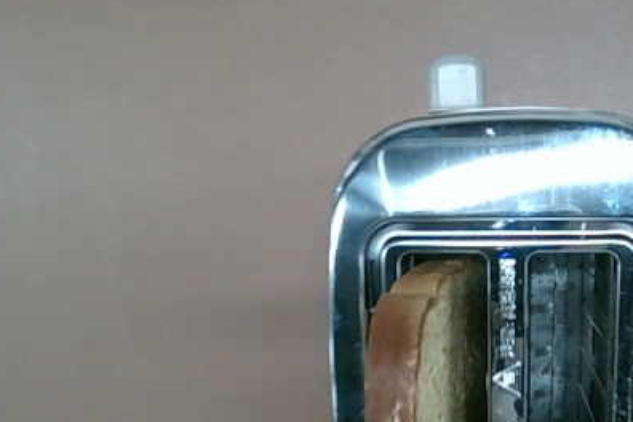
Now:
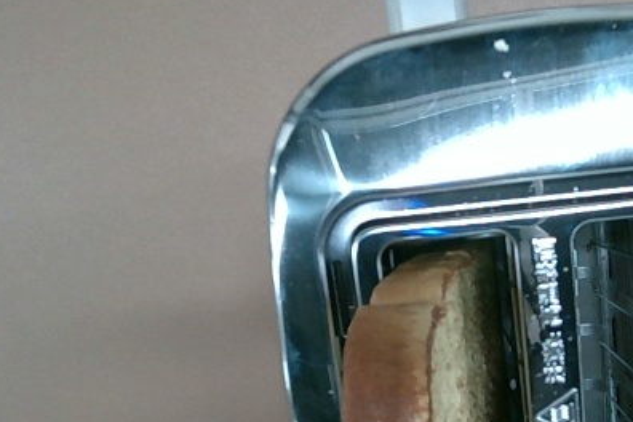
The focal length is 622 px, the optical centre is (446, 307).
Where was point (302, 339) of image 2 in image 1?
[344, 308]
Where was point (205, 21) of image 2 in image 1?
[303, 62]
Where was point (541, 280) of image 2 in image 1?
[502, 287]
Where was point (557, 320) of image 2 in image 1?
[512, 315]
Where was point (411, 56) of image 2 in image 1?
[432, 132]
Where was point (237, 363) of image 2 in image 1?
[296, 328]
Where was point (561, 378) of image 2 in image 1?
[511, 354]
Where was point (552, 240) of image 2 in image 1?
[512, 261]
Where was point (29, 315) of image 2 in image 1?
[146, 273]
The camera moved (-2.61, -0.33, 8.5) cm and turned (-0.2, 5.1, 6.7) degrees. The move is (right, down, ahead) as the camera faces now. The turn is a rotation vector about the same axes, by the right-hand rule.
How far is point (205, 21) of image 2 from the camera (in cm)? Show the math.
In image 1: (303, 62)
Lens distortion: small
Corrected for the turn = (303, 62) rotated by (0.2, -5.1, -6.7) degrees = (214, 75)
Disparity in y = 75 - 21 = 54 px
Pixels from centre = 75 - 307 = -232 px
Depth = (focal length * move down - pixels from centre * move ahead) / disparity = (622 * (-0.33) - (-232) * 8.5) / 54 = (-205.26 - (-1972)) / 54 = 1766.74 / 54 = 32.7 cm
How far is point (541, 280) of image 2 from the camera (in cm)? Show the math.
In image 1: (502, 287)
Lens distortion: small
Corrected for the turn = (502, 287) rotated by (0.2, -5.1, -6.7) degrees = (444, 282)
Disparity in x = 444 - 541 = -97 px
Pixels from centre = 444 - 446 = -2 px
Depth = (focal length * move right - pixels from centre * move ahead) / disparity = (622 * (-2.61) - (-2) * 8.5) / (-97) = (-1623.42 - (-17)) / (-97) = -1606.42 / (-97) = 16.6 cm
